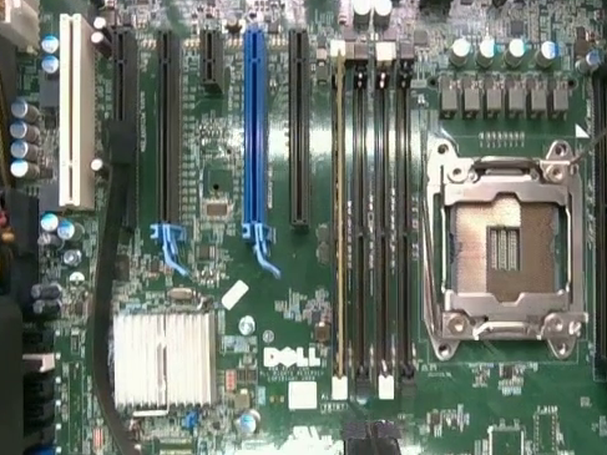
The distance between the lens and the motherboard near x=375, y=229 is 229 mm.
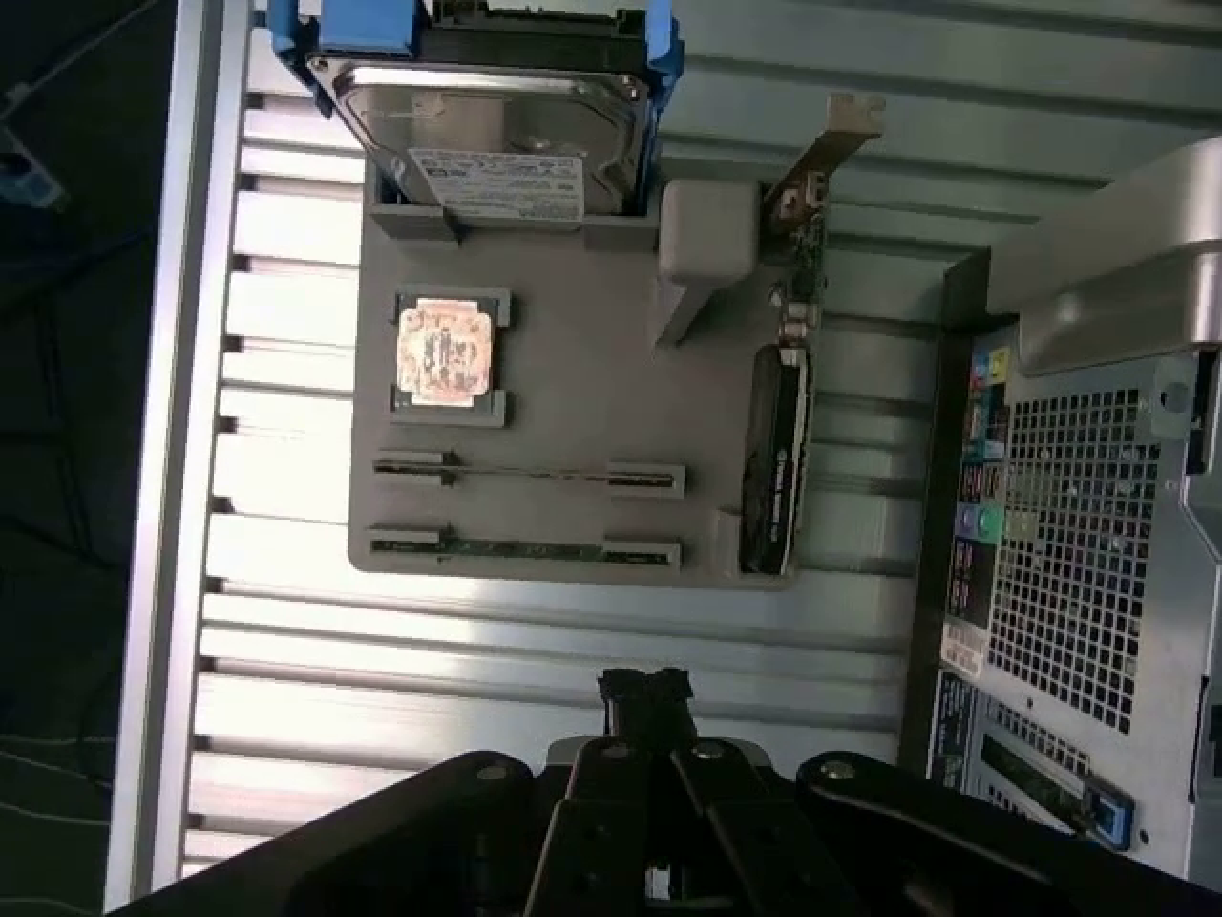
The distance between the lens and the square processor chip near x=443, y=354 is 347 mm.
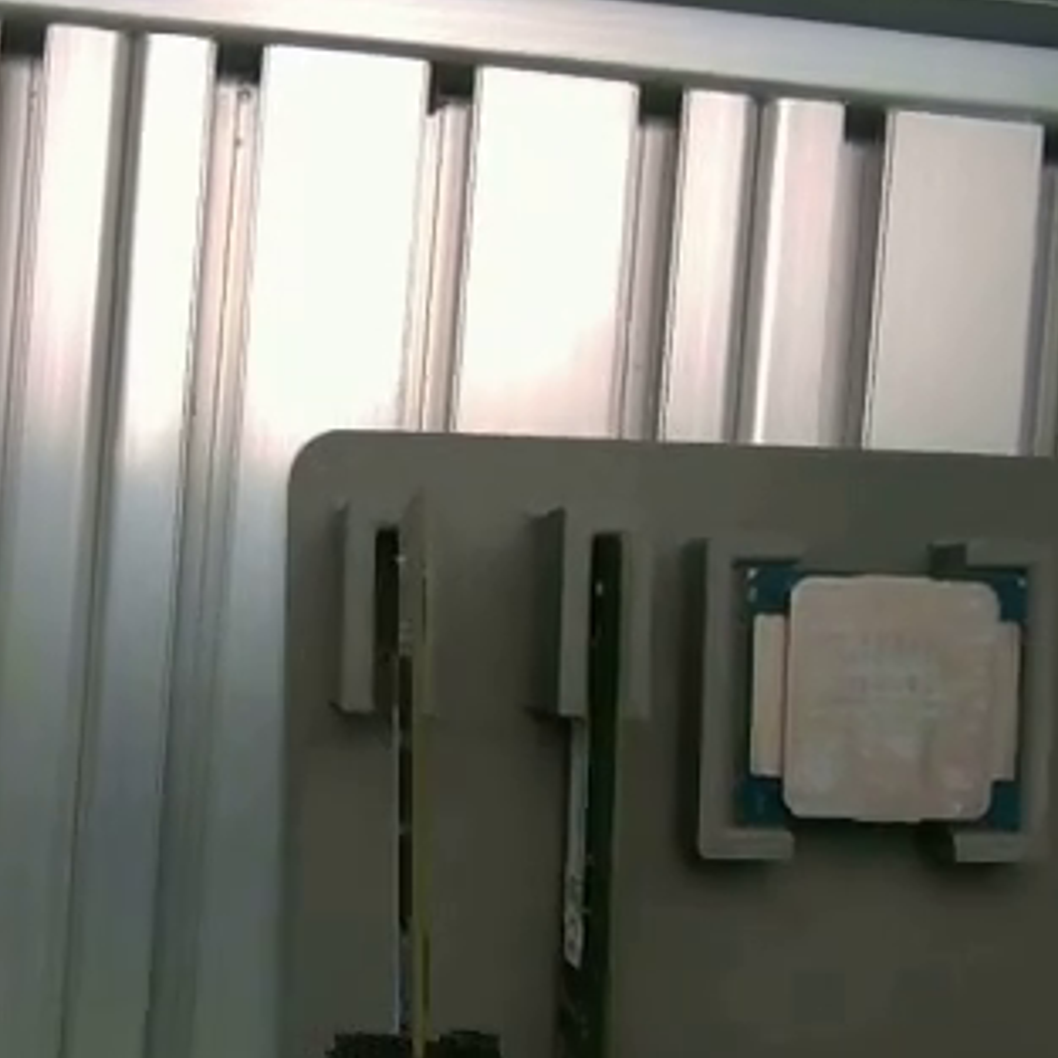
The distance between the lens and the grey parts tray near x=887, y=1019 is 248 mm.
